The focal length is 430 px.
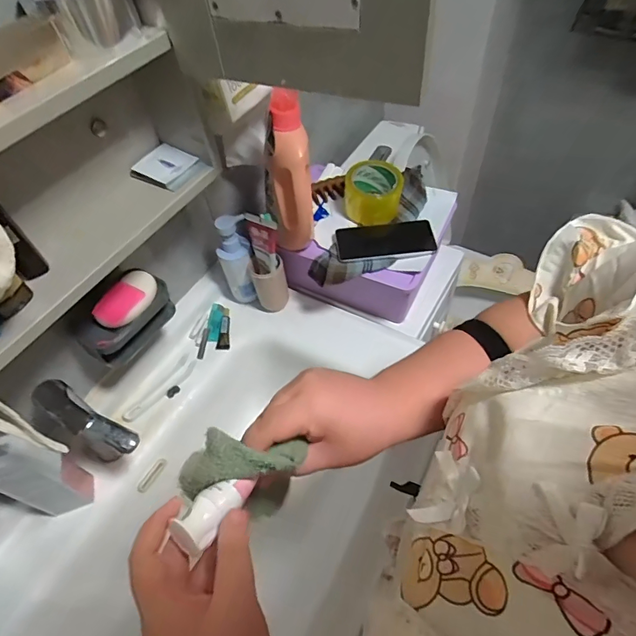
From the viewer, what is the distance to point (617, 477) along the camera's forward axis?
19.7 cm

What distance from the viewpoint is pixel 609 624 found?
162 millimetres

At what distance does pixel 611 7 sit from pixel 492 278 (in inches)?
28.08

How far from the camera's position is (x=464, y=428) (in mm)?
270

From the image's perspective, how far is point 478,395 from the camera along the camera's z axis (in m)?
0.277

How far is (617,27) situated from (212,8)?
3.710 feet

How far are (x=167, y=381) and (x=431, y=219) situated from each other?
1.762 ft

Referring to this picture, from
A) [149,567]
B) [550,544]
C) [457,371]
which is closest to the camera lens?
[550,544]

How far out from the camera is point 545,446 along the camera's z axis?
21.9 cm

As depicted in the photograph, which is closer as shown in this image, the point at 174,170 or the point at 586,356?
the point at 586,356

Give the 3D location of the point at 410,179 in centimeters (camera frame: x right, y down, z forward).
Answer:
(17.2, -25.9, 80.6)

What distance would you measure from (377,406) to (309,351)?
46.5 centimetres

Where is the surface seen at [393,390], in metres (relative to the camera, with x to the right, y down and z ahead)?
(0.059, 0.056, 0.333)

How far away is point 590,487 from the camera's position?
20.6 centimetres

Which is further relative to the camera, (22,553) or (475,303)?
(475,303)

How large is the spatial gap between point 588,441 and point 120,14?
520mm

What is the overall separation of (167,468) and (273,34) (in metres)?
0.615

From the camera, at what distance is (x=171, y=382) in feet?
2.414

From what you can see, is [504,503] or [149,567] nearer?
[504,503]

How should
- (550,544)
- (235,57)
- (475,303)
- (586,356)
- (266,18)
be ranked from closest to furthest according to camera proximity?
(550,544) → (586,356) → (266,18) → (235,57) → (475,303)

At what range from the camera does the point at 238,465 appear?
0.923 feet

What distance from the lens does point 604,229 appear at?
0.356m

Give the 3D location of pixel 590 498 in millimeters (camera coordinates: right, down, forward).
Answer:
(127, 84, 201)
